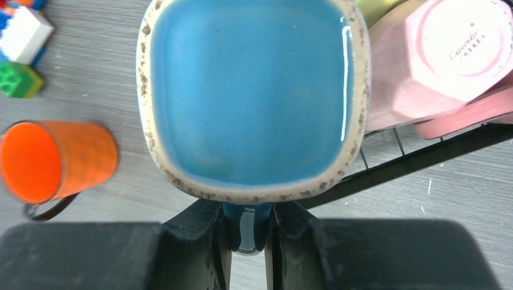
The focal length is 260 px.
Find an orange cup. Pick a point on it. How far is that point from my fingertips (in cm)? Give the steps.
Where the fingertips would meet: pixel (248, 179), depth ≈ 14.9 cm
Orange cup: pixel (70, 158), depth ≈ 26.8 cm
Ahead = object depth − fingertip depth = 26.8 − 14.9 = 11.9 cm
Right of the fingertips ≈ -18.6 cm
Down from the fingertips ≈ -0.7 cm
Straight-line distance = √(ahead² + right² + down²) = √(11.9² + (-18.6)² + (-0.7)²) = 22.1 cm
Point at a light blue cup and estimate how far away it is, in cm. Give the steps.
Pixel: (253, 66)
Opposite edges: (139, 102), (367, 102)
Apparent size = 367 − 139 = 228 px
True size ≈ 6.6 cm
Distance from the camera = focal length × true size / apparent size = 260 × 6.6 / 228 = 7.5 cm
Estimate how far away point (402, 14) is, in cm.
14.7
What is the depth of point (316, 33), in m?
0.074
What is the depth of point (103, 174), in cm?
32.3
